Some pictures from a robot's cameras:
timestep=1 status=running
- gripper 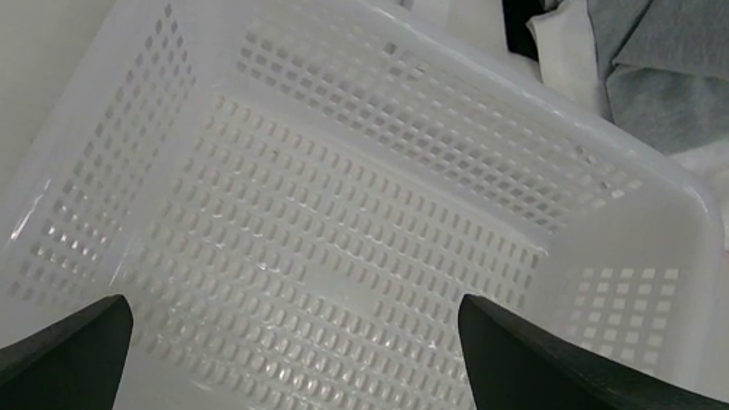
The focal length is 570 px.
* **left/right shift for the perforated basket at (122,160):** 9.3 centimetres left.
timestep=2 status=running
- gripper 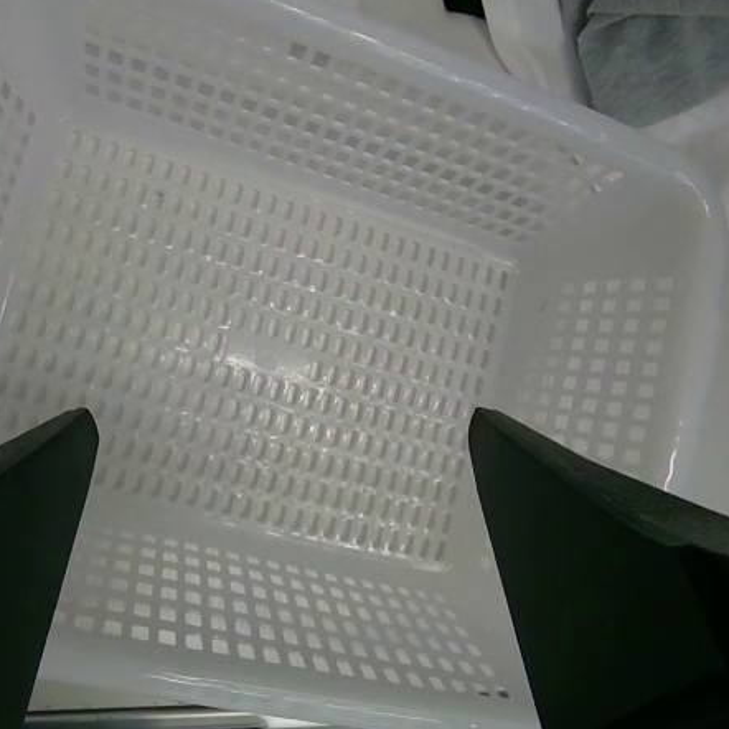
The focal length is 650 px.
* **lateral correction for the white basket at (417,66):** 5.4 centimetres right.
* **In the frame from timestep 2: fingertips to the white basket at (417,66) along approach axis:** 17.0 centimetres.
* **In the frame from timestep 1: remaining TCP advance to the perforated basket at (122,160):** 14.4 centimetres.
